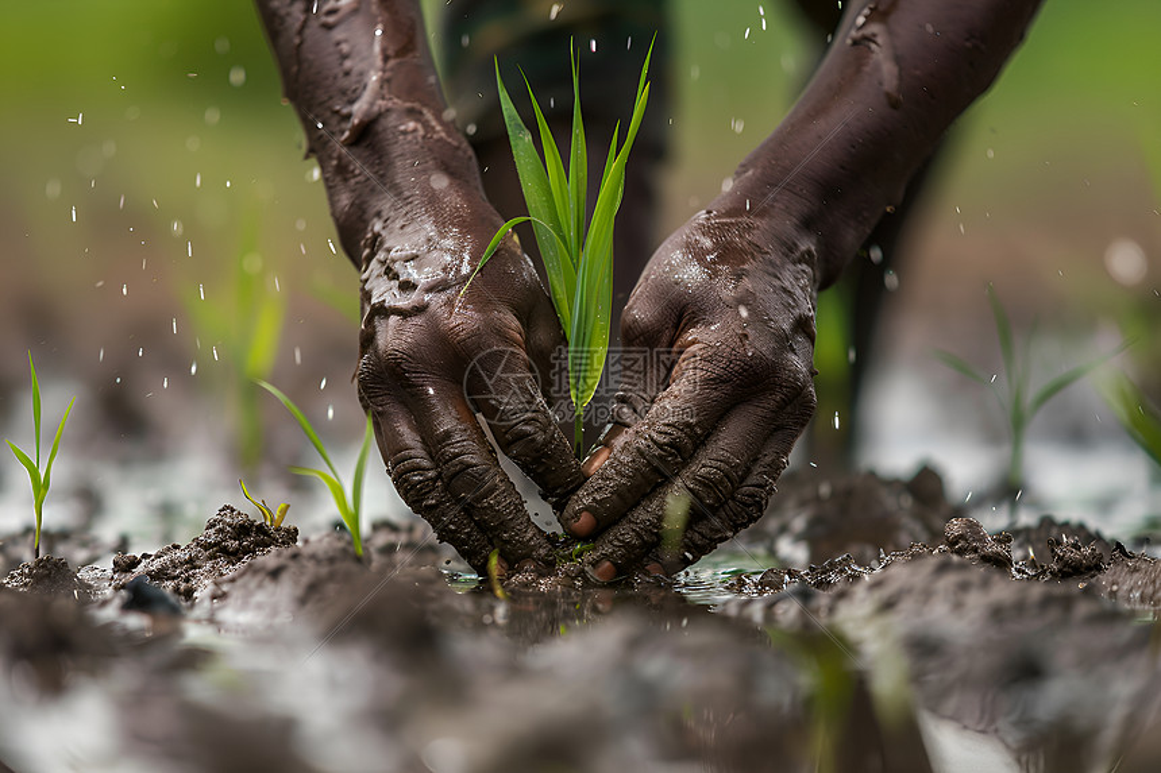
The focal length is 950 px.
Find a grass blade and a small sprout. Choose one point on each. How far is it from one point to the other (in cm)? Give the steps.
Grass blade: at (539, 208), depth ~ 43.8 cm
Small sprout: at (570, 230), depth ~ 43.4 cm
Gap across the image ~ 1.8 cm
Depth gap = 43.8 - 43.4 = 0.4 cm
Straight-line distance = sqrt(gap across the image**2 + depth gap**2) = sqrt(1.8**2 + 0.4**2) = 1.8 cm
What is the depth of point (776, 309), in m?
0.429
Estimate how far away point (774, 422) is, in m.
0.425
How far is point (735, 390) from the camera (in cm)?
41.3
